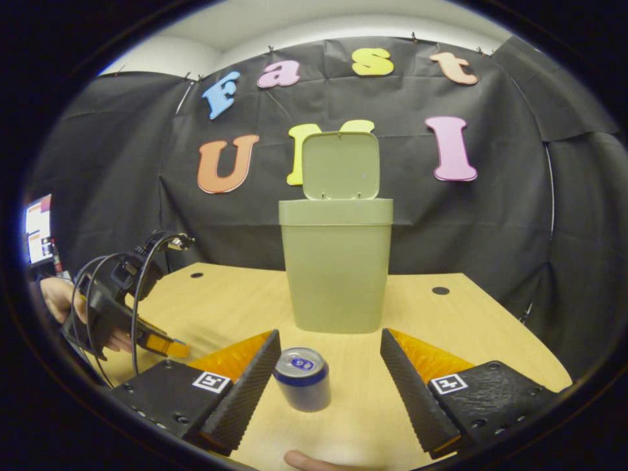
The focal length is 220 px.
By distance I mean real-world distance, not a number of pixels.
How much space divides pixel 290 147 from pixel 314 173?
1.237 ft

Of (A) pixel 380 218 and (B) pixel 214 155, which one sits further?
(B) pixel 214 155

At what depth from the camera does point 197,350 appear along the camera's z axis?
30.8 cm

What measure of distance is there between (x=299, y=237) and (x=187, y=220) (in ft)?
2.61

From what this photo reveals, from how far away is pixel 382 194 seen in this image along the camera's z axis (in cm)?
70.5

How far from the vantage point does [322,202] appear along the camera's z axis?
0.33 m

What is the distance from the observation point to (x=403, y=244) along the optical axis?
2.282 feet

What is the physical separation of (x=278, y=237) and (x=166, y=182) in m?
0.70

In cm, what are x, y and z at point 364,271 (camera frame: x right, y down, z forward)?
(8.4, 6.8, 34.2)

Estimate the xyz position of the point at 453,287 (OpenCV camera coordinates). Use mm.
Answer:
(431, 183, 526)

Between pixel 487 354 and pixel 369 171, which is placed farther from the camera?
pixel 369 171

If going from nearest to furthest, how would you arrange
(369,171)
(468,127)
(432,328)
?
(432,328) → (369,171) → (468,127)

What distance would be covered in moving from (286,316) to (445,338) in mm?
363

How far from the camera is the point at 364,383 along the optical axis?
0.772 ft

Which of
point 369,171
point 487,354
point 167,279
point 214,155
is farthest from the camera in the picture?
point 214,155

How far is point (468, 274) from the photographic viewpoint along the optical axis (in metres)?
0.62

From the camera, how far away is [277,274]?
767mm

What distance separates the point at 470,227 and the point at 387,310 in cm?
47.6

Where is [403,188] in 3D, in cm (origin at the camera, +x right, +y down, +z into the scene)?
(31.1, -19.3, 67.3)

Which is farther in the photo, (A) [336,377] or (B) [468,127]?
(B) [468,127]

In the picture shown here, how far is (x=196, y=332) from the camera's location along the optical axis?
1.217ft

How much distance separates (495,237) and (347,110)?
0.82m

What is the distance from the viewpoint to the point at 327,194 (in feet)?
1.69
